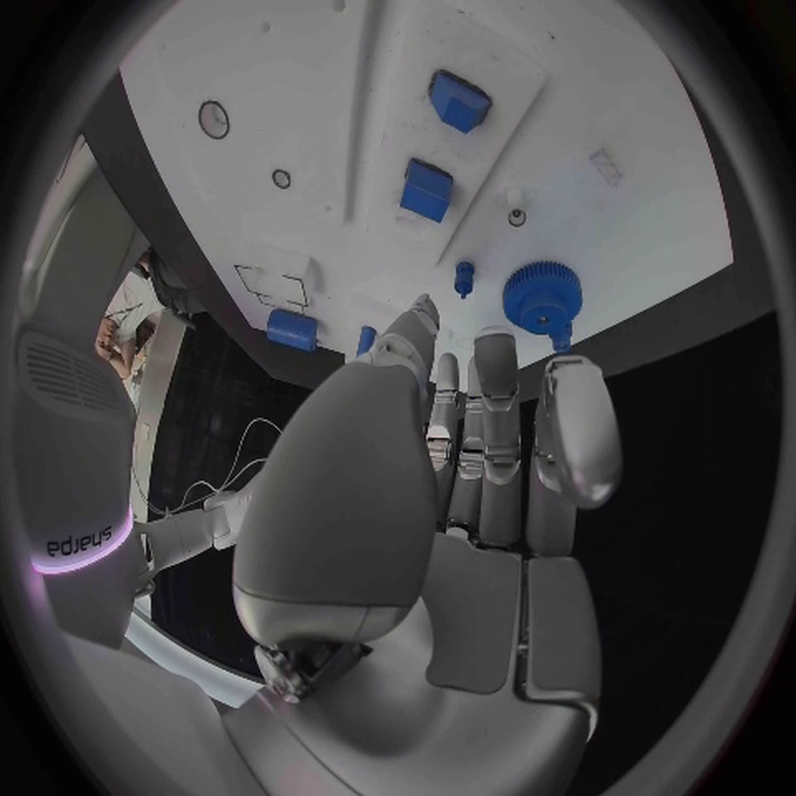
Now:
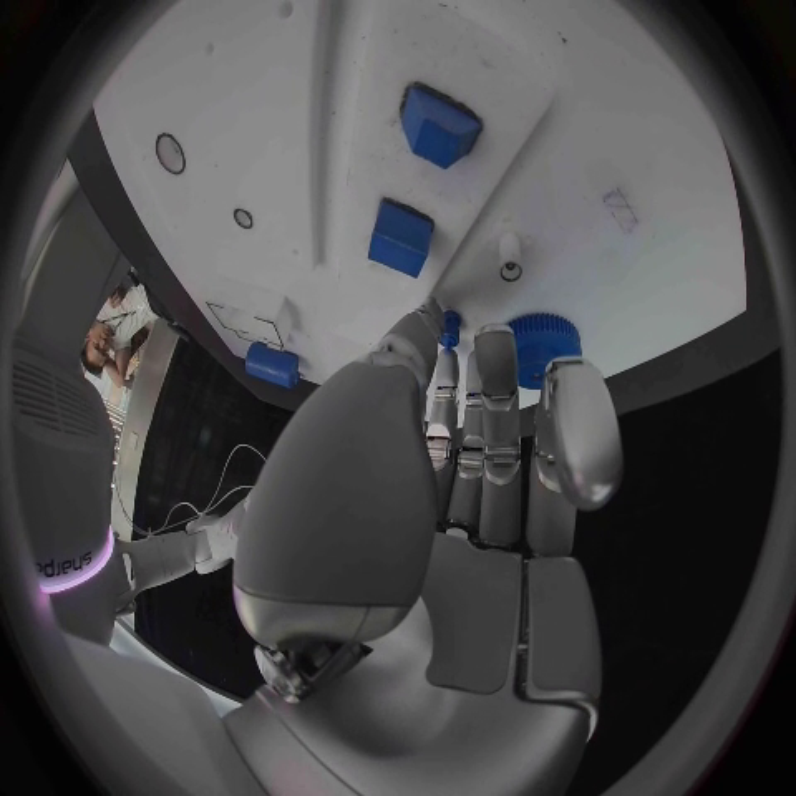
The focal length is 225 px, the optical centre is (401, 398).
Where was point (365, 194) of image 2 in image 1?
[396, 155]
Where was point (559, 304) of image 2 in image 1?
[560, 251]
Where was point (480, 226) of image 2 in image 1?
[490, 182]
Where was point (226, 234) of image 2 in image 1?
[262, 195]
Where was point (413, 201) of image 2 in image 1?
[436, 161]
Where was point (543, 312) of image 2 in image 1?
[546, 260]
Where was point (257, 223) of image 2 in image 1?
[295, 182]
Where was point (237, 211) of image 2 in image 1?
[276, 172]
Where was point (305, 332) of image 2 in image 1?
[327, 294]
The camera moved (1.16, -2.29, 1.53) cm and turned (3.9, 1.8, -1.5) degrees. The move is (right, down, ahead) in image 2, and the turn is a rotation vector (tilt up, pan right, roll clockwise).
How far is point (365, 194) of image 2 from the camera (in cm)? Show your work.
Same point in image 1: (396, 155)
Lens distortion: too large to triangulate
Depth ~ 7.3 cm
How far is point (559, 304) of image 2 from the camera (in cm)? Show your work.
Same point in image 1: (560, 251)
Lens distortion: too large to triangulate
Depth ~ 10.5 cm
